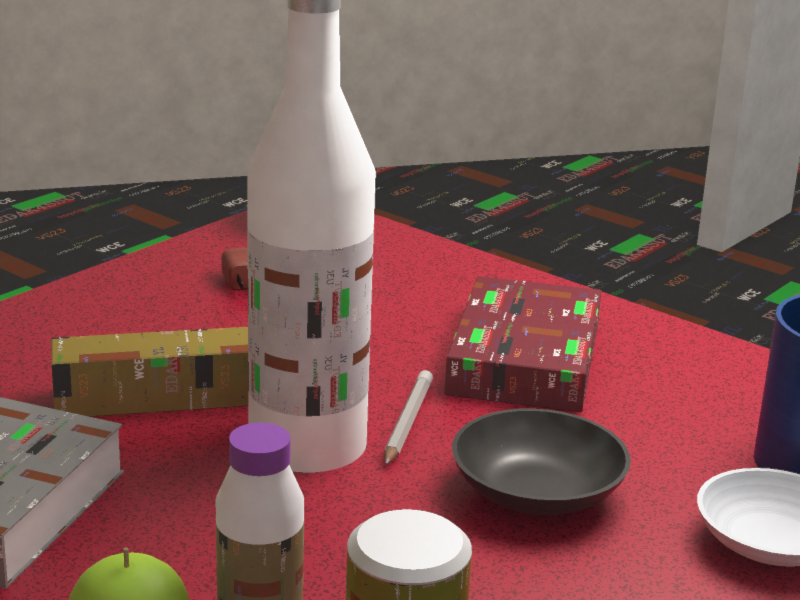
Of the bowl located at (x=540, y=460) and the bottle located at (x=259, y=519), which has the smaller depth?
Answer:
the bottle
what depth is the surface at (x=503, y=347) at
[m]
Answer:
1.042 m
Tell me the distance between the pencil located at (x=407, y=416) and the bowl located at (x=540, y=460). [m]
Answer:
0.094 m
